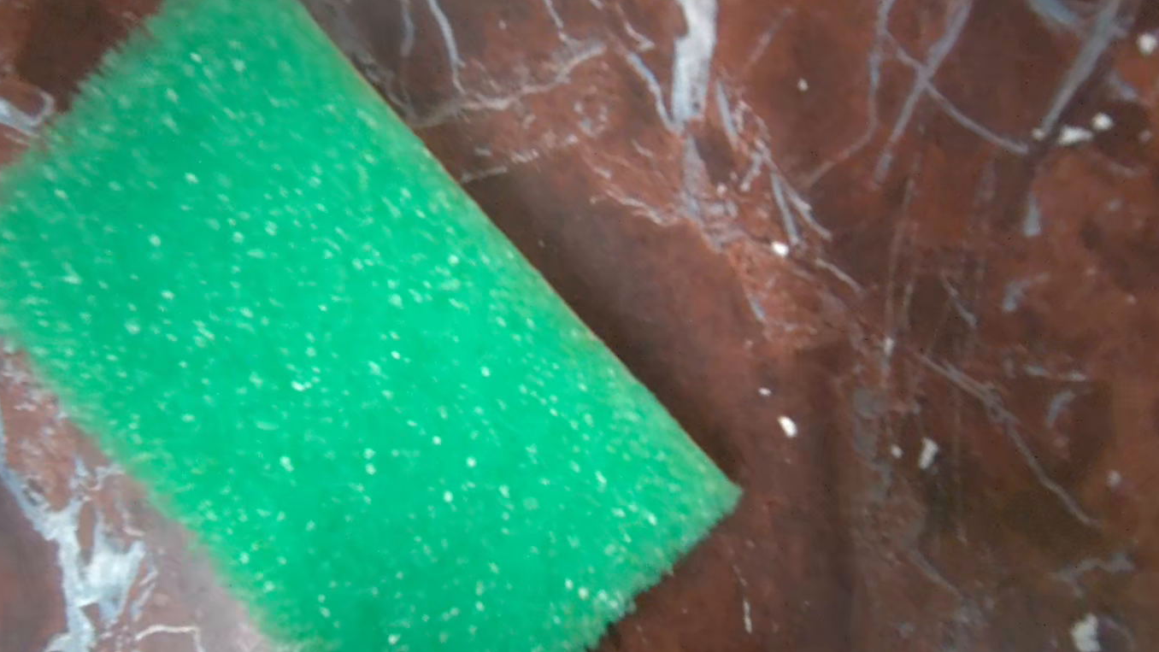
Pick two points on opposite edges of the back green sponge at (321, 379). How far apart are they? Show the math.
Real span ≈ 6.9 cm
Edges: (172, 513), (492, 226)
Apparent span = √((492 - 172)² + (513 - 226)²) = 430 px
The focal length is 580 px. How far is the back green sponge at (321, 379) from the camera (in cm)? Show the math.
Distance = focal length · real span / apparent span = 580 · 6.9 / 430 = 9.3 cm
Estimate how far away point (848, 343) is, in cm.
10.7
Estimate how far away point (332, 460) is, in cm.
9.4
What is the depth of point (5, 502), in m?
0.112
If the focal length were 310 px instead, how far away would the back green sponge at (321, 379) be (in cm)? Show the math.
Distance = focal length · real span / apparent span = 310 · 6.9 / 430 = 5.0 cm
